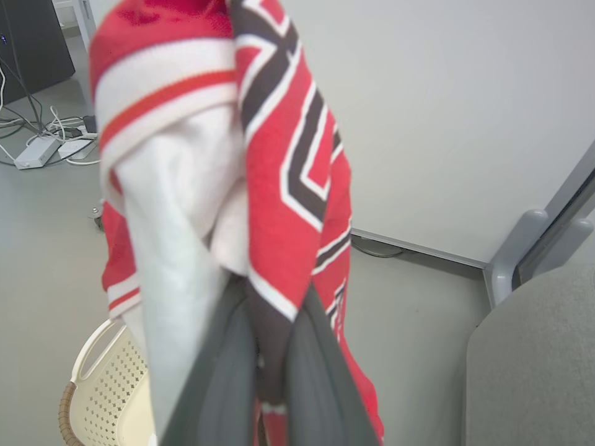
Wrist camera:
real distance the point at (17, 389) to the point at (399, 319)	0.74 m.
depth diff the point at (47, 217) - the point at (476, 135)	0.25 m.
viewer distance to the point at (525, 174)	0.55 m.
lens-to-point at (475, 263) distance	0.71 m.
